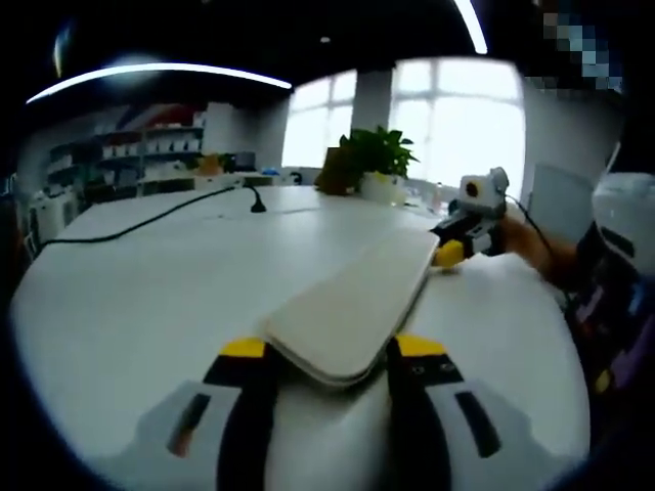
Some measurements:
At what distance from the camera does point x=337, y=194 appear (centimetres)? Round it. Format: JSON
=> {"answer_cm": 100}
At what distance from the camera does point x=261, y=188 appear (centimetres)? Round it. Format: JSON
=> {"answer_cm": 96}
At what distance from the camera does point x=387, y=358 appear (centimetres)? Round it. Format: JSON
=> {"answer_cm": 10}
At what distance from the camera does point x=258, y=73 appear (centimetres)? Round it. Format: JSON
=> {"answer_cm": 283}
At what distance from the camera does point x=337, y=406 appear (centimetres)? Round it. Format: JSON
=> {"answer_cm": 8}
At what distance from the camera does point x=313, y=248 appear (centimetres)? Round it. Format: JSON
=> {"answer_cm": 29}
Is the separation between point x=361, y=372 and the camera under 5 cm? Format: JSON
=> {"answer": false}
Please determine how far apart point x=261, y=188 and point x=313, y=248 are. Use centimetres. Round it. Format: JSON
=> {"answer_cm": 79}
